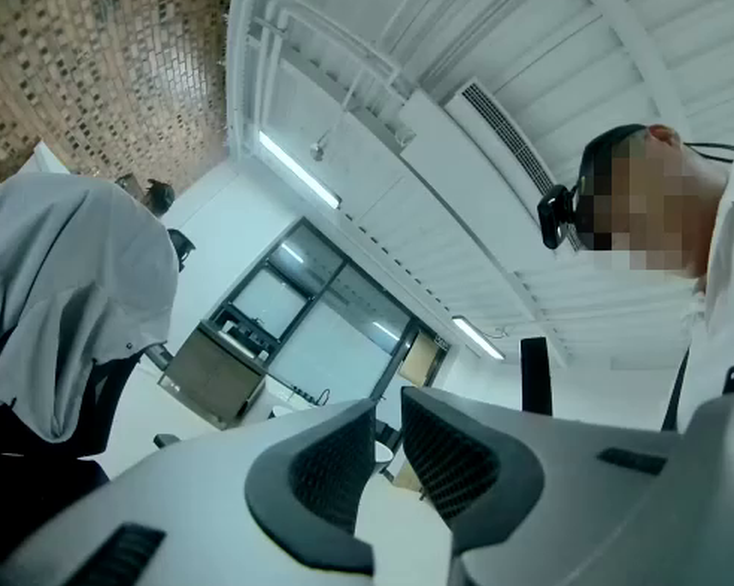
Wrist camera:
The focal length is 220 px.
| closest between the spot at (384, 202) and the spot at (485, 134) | The spot at (485, 134) |
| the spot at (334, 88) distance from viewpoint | 1.50 metres |
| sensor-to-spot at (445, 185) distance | 1.49 metres |
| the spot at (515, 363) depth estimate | 3.51 metres |
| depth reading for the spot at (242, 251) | 2.62 metres |
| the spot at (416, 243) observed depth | 2.77 metres |
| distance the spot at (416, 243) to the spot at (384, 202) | 0.68 metres |
